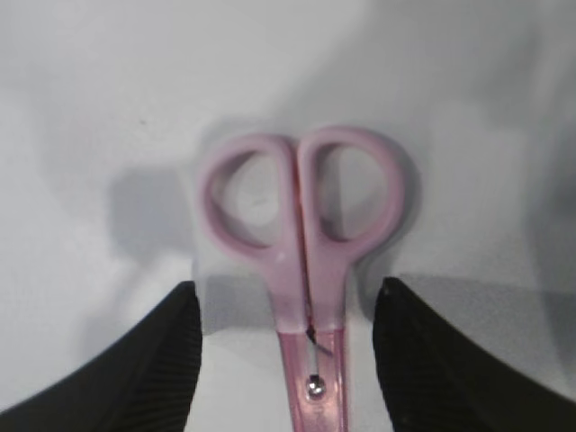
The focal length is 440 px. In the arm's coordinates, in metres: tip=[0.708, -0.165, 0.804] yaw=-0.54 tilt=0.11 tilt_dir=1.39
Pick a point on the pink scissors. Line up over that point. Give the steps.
Pink scissors: at (304, 265)
Spot straight below the gripper: (285, 291)
Offset right in the picture ≈ 0.005 m
Offset up in the picture ≈ 0.007 m
Picture right, in the arm's axes = (cos(yaw), sin(yaw)) = (cos(-0.54), sin(-0.54)) = (0.858, -0.514)
Picture up, in the arm's axes = (-sin(yaw), cos(yaw)) = (0.514, 0.858)
Move = offset right × picture right + offset up × picture up = 0.005 × (0.858, -0.514) + 0.007 × (0.514, 0.858) = (0.008, 0.003) m
Goal = tip + move = (0.708, -0.165) + (0.008, 0.003) = (0.716, -0.162) m
Distance to move = √(0.008² + 0.003²) = 0.009 m
Lined up to begin with (within 0.02 m)? 0.009 < 0.02, so yes
